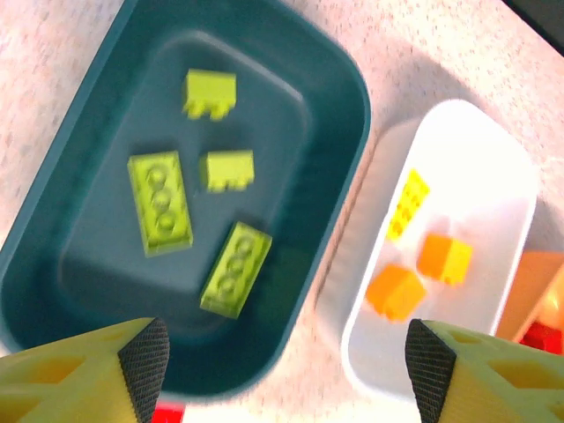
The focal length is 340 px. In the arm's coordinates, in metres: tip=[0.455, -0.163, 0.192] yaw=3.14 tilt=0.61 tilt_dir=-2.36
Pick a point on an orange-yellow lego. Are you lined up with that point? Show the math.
Orange-yellow lego: at (397, 291)
Where the gripper would land if lowered straight down: (183, 248)
Gap right in the picture ≈ 0.178 m
Gap up in the picture ≈ -0.048 m
Picture right, in the arm's axes = (cos(yaw), sin(yaw)) = (cos(3.14), sin(3.14)) = (-1.000, 0.002)
Picture up, in the arm's axes = (-sin(yaw), cos(yaw)) = (-0.002, -1.000)
Move = gap right * picture right + gap up * picture up = 0.178 * (-1.000, 0.002) + (-0.048) * (-0.002, -1.000) = (-0.178, 0.048) m
Goal = tip + move = (0.455, -0.163) + (-0.178, 0.048) = (0.277, -0.115) m
Length of the move = sqrt((-0.178)^2 + 0.048^2) = 0.184 m
Lined up (within 0.02 m)? 0.184 >= 0.02, so no
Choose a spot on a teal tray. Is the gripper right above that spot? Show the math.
Teal tray: at (77, 273)
Where the gripper would land if lowered straight down: (183, 248)
Gap right in the picture ≈ -0.068 m
Gap up in the picture ≈ -0.014 m
Picture right, in the arm's axes = (cos(yaw), sin(yaw)) = (cos(3.14), sin(3.14)) = (-1.000, 0.002)
Picture up, in the arm's axes = (-sin(yaw), cos(yaw)) = (-0.002, -1.000)
Move = gap right * picture right + gap up * picture up = -0.068 * (-1.000, 0.002) + (-0.014) * (-0.002, -1.000) = (0.068, 0.014) m
Goal = tip + move = (0.455, -0.163) + (0.068, 0.014) = (0.523, -0.149) m
Length of the move = sqrt(0.068^2 + 0.014^2) = 0.069 m
Lined up (within 0.02 m)? 0.069 >= 0.02, so no
